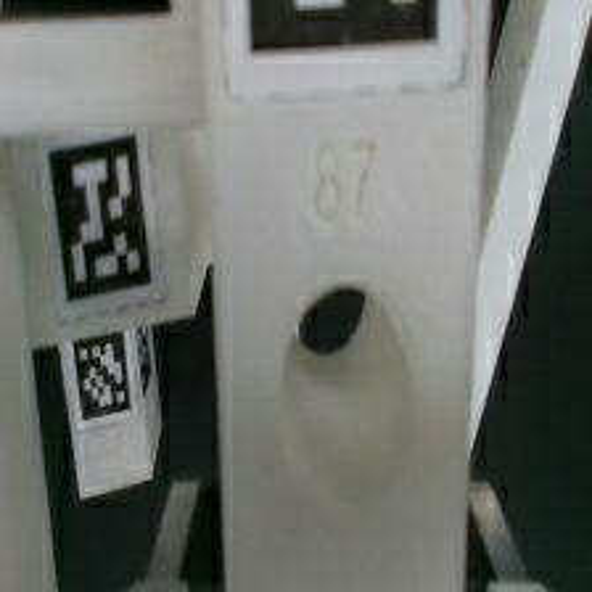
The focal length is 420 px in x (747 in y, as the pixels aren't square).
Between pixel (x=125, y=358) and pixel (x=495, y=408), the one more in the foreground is pixel (x=125, y=358).
